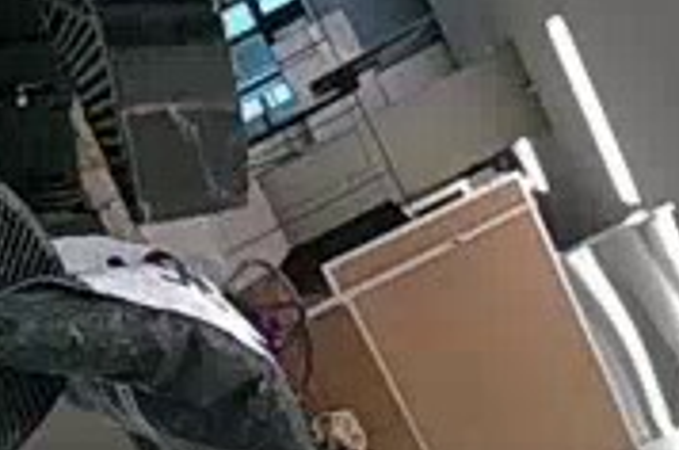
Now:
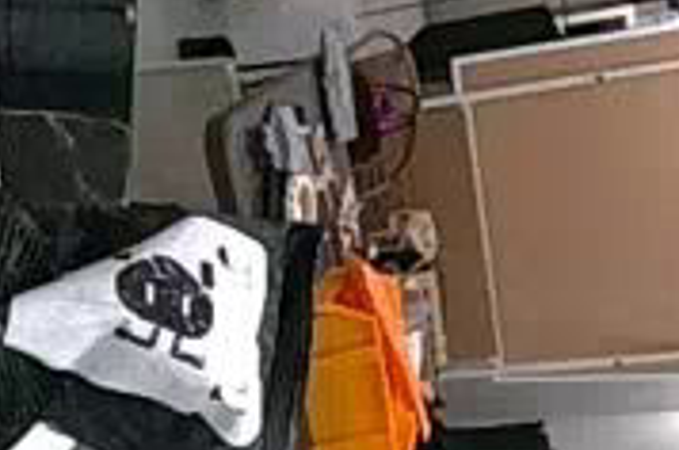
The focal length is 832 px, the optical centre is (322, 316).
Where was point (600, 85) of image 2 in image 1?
[460, 248]
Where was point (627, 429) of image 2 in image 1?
out of view
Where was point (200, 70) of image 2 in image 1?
hidden
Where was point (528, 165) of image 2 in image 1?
[422, 337]
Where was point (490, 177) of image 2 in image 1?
[392, 358]
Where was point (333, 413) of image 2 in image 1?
out of view
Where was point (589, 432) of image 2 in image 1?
out of view
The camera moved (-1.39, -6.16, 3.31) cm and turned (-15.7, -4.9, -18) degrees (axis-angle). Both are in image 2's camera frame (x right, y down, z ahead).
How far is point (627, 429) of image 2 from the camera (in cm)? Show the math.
In image 1: out of view, so can't triangulate
Estimated depth: about 493.3 cm
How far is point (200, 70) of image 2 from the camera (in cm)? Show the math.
In image 1: hidden, so can't triangulate
Estimated depth: about 181.0 cm
